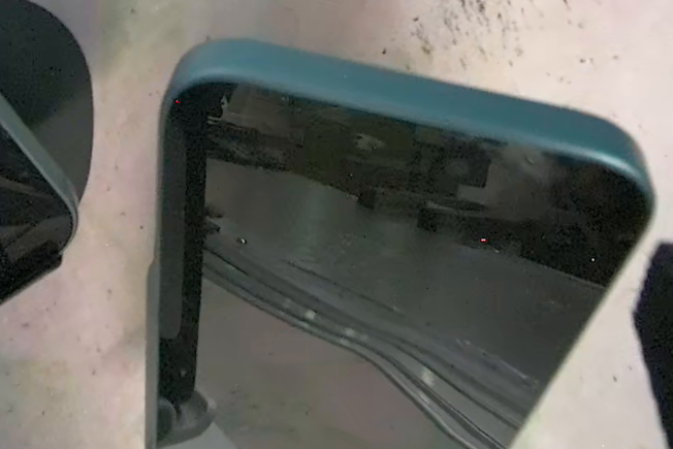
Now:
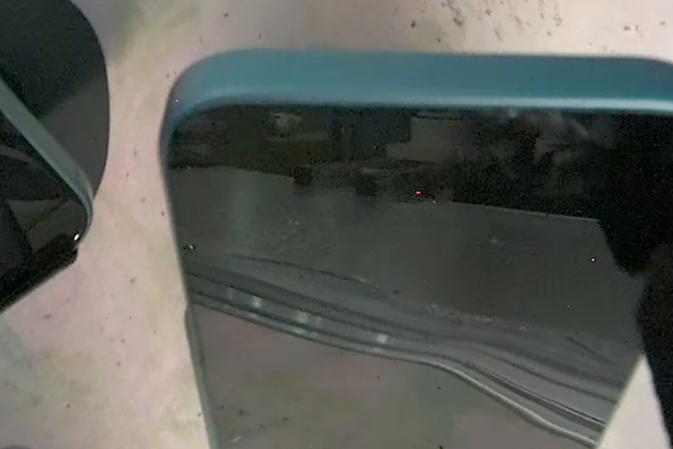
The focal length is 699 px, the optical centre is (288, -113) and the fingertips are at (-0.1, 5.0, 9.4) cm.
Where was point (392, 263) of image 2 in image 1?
[355, 266]
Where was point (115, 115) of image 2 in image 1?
[98, 130]
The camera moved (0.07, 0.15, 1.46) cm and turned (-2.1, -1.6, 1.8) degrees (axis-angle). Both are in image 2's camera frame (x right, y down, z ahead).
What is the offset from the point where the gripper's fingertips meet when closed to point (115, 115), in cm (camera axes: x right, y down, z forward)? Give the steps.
Match in image 1: (98, 130)
Lens distortion: small
Corrected for the turn = (98, 130) rotated by (2.1, 1.6, -1.8) degrees = (128, 105)
Parallax in x = 128 - 115 = 13 px
Pixels from centre = 128 - 288 = -160 px
Depth = (focal length × move right - pixels from centre × move ahead) / parallax = (699 × 0.07 - (-160) × 1.46) / 13 = (48.93 - (-233.6)) / 13 = 282.53 / 13 = 21.7 cm
Right of the camera ≈ -5.4 cm
Down from the camera ≈ 6.6 cm
Offset = (right, down, depth) - fingertips = (-5.4, 6.6, 21.7) - (-0.1, 5.0, 9.4) = (-5.3, 1.6, 12.3) cm
Would closing now pinch that exact spot? no
